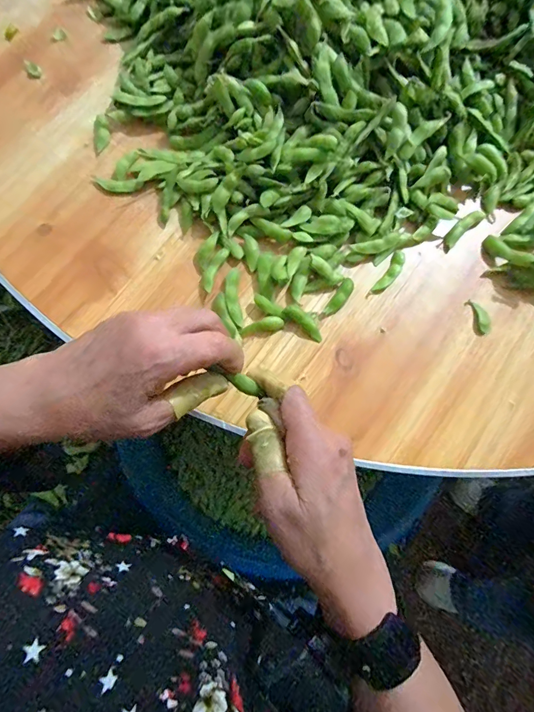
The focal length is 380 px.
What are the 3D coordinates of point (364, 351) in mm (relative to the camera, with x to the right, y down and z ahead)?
(85, -4, 339)

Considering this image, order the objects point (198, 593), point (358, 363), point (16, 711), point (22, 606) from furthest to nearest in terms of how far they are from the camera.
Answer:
point (358, 363), point (198, 593), point (22, 606), point (16, 711)

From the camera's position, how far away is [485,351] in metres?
0.346

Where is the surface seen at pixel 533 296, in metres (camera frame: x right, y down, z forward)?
(0.242, -0.054, 0.357)

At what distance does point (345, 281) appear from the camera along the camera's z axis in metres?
0.347

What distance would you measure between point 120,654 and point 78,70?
529 mm

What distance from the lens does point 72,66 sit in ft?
1.337

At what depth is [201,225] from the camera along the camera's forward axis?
0.351 metres

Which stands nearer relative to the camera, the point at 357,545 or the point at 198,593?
the point at 357,545

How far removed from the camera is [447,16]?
0.340 metres

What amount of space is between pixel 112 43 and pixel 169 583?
0.530m

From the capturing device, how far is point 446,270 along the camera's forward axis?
363 mm

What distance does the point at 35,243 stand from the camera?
0.342 m

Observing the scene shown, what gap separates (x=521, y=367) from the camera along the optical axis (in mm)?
345

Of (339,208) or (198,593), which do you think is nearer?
(198,593)

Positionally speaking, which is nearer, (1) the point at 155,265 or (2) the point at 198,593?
(2) the point at 198,593

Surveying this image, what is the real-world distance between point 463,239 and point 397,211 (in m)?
0.070

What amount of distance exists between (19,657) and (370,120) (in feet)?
1.459

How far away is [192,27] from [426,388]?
1.300ft

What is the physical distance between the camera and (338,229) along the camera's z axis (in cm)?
35.2

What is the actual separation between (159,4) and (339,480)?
47.4 centimetres

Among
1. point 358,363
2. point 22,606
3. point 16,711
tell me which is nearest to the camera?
point 16,711

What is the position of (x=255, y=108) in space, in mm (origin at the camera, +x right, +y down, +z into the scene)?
(-11, -228, 354)
